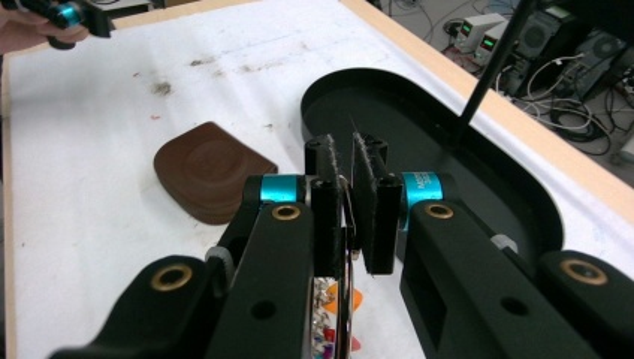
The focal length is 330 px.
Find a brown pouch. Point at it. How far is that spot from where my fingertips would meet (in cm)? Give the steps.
Where the fingertips would meet: pixel (342, 198), depth: about 11.2 cm
Brown pouch: pixel (205, 163), depth: about 30.7 cm
Ahead = object depth - fingertip depth = 30.7 - 11.2 = 19.5 cm
Right of the fingertips: about -11.4 cm
Down from the fingertips: about -2.1 cm
Total distance = sqrt(ahead^2 + right^2 + down^2) = sqrt(19.5^2 + (-11.4)^2 + (-2.1)^2) = 22.7 cm
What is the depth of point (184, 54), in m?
0.461
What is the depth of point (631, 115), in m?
1.404
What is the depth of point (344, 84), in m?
0.413
